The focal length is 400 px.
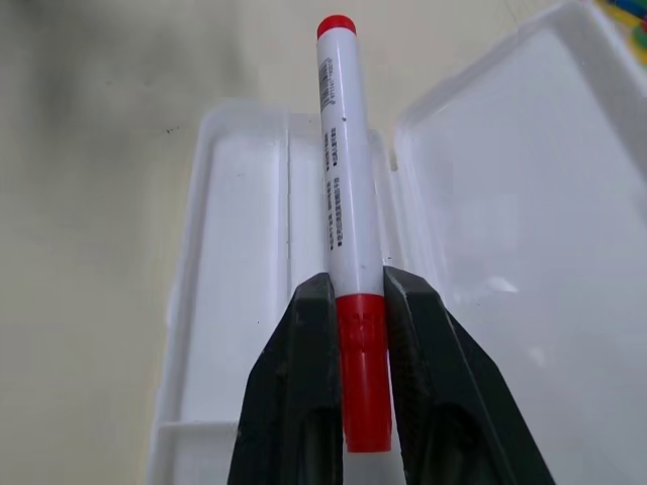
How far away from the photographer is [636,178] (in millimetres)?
111

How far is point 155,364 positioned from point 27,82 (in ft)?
0.47

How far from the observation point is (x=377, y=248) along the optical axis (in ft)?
0.32

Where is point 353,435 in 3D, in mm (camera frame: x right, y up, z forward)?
(7, -40, 82)

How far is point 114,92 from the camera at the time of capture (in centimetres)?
19.0

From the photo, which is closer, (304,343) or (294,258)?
(304,343)

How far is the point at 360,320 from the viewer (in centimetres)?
8.7

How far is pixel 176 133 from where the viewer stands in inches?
7.45

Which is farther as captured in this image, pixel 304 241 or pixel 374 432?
pixel 304 241

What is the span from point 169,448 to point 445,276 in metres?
0.12

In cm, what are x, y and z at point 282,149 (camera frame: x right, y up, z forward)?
(-1.8, 4.8, 20.5)

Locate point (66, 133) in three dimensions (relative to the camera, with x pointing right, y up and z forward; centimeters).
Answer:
(-11.0, 4.7, 17.2)

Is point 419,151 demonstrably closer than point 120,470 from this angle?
No

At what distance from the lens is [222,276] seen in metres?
0.16

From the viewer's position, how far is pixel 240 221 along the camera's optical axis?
0.18m

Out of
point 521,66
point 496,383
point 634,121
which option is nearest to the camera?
point 496,383

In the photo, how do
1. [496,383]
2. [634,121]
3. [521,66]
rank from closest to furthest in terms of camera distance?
[496,383], [634,121], [521,66]

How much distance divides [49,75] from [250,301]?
5.67 inches

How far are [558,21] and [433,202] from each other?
0.267 ft

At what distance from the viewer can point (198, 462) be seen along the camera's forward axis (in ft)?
0.42

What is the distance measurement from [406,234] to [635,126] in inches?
3.69

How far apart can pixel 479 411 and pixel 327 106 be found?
87 millimetres

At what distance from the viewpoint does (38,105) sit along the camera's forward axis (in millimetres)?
175
